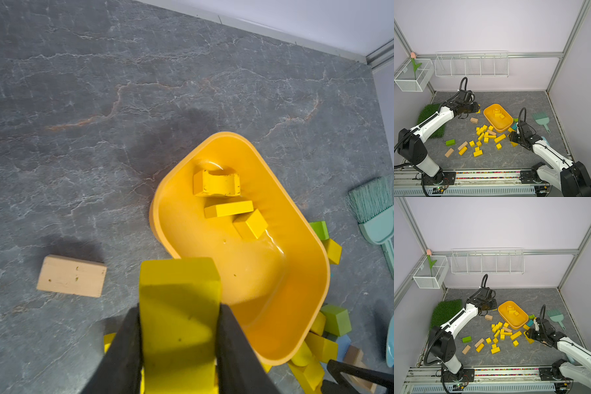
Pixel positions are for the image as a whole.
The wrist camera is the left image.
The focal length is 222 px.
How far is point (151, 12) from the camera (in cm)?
33.4
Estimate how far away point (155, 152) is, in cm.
30.1
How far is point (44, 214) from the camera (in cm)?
24.3
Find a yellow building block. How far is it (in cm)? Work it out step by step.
Pixel: (180, 300)
Endpoints: (140, 326), (217, 326)
Apparent span = 217 − 140 = 77 px
Physical span ≈ 2.9 cm
Depth = focal length × physical span / apparent span = 222 × 2.9 / 77 = 8.4 cm
